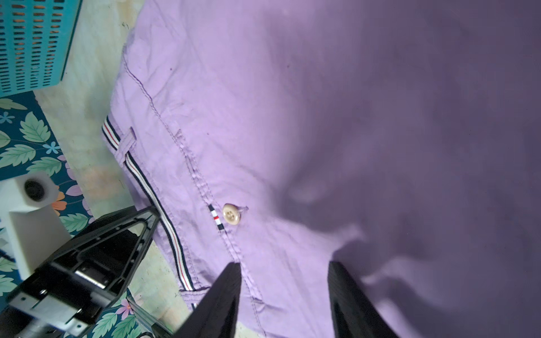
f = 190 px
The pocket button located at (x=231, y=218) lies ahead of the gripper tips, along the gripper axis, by 4.6 cm.
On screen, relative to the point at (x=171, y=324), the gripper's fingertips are higher.
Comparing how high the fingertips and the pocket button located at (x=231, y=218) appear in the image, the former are lower.
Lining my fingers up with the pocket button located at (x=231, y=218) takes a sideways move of 3.2 cm to the left.
